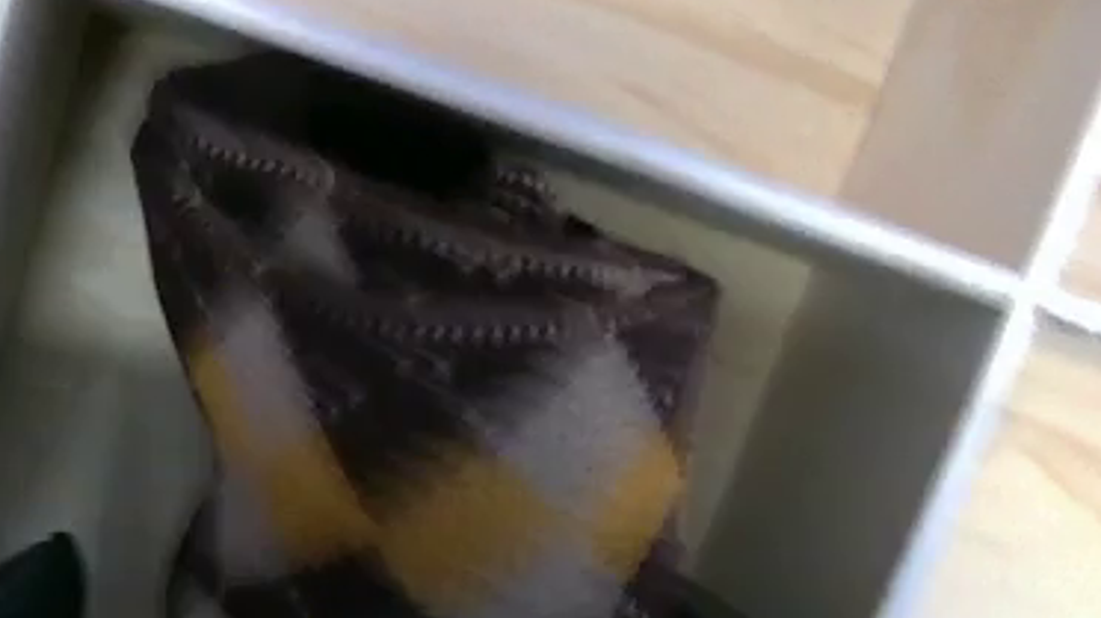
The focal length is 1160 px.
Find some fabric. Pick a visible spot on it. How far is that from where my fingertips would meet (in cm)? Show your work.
Where the fingertips would meet: at (351, 577), depth ≈ 14.9 cm
Fabric: at (445, 379), depth ≈ 10.3 cm
Ahead = object depth - fingertip depth = 10.3 - 14.9 = -4.6 cm
Right of the fingertips ≈ 1.0 cm
Down from the fingertips ≈ -2.3 cm
Total distance = √(ahead² + right² + down²) = √((-4.6)² + 1.0² + (-2.3)²) = 5.2 cm
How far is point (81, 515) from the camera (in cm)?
16.0
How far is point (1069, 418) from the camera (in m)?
0.173
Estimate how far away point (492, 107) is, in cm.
10.9
